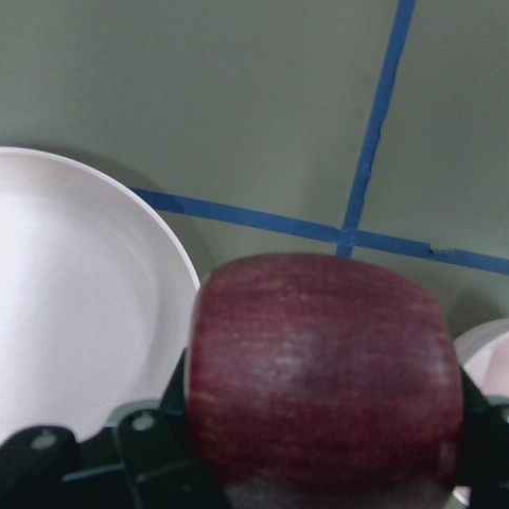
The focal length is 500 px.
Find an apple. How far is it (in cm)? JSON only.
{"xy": [325, 400], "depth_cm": 11.0}
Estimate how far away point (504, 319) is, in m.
0.314
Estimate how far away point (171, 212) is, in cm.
27.6
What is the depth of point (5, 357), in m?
0.272
